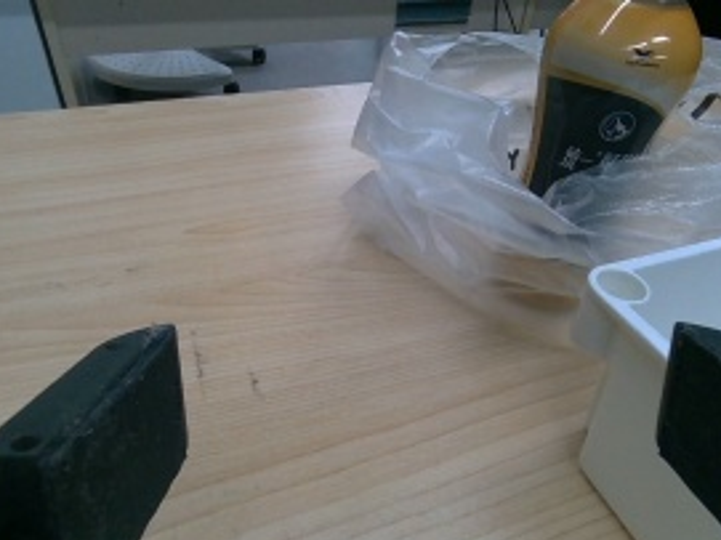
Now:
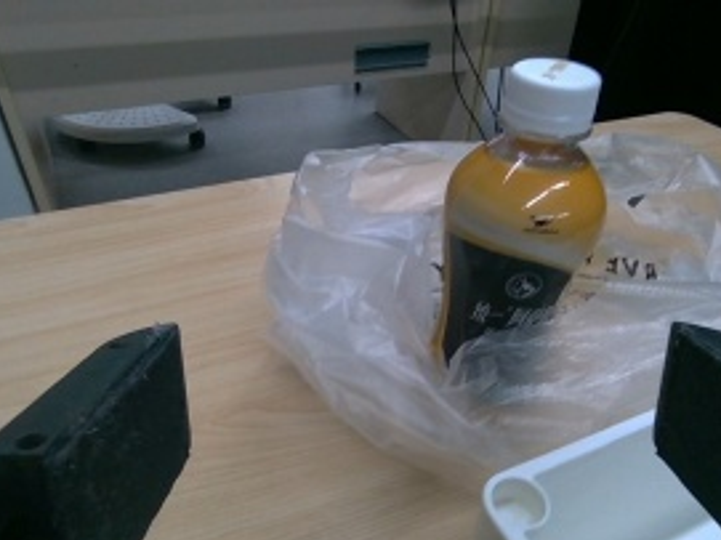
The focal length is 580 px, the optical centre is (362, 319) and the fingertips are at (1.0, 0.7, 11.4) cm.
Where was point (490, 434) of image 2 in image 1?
[587, 243]
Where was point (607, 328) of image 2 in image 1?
[696, 165]
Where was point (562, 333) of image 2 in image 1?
[653, 168]
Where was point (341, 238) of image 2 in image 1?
[439, 88]
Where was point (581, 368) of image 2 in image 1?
[674, 192]
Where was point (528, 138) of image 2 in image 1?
out of view
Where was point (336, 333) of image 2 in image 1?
[440, 162]
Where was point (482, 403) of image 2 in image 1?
[583, 215]
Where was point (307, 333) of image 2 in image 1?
[410, 167]
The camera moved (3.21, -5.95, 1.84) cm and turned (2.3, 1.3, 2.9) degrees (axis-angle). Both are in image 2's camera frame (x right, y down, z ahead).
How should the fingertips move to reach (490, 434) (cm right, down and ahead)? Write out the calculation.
Match in image 1: (587, 243)
Lens distortion: small
Without the rotation = (587, 243) rotated by (-2.3, -1.3, -2.9) degrees = (567, 256)
Disparity in y = 256 - 434 = -178 px
Pixels from centre = 256 - 319 = -63 px
Depth = (focal length · move down - pixels from centre · move ahead) / disparity = (580 · (-5.95) - (-63) · 1.84) / (-178) = (-3451 - (-115.92)) / (-178) = -3335.08 / (-178) = 18.7 cm
Right of the camera = (x - centre x) · depth / focal length = (490 - 362) · 18.7 / 580 = 4.1 cm
Down from the camera = (y - centre y) · depth / focal length = (434 - 319) · 18.7 / 580 = 3.7 cm
Offset = (right, down, depth) - fingertips = (4.1, 3.7, 18.7) - (1.0, 0.7, 11.4) = (3.1, 3.0, 7.3) cm
Between the fingers? no
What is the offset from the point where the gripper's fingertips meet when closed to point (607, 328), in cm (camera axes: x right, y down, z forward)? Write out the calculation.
Match in image 1: (696, 165)
Lens distortion: small
Without the rotation = (696, 165) rotated by (-2.3, -1.3, -2.9) degrees = (668, 175)
Disparity in y = 175 - 328 = -153 px
Pixels from centre = 175 - 319 = -144 px
Depth = (focal length · move down - pixels from centre · move ahead) / disparity = (580 · (-5.95) - (-144) · 1.84) / (-153) = (-3451 - (-264.96)) / (-153) = -3186.04 / (-153) = 20.8 cm
Right of the camera = (x - centre x) · depth / focal length = (607 - 362) · 20.8 / 580 = 8.8 cm
Down from the camera = (y - centre y) · depth / focal length = (328 - 319) · 20.8 / 580 = 0.3 cm
Offset = (right, down, depth) - fingertips = (8.8, 0.3, 20.8) - (1.0, 0.7, 11.4) = (7.8, -0.4, 9.4) cm
Between the fingers? no
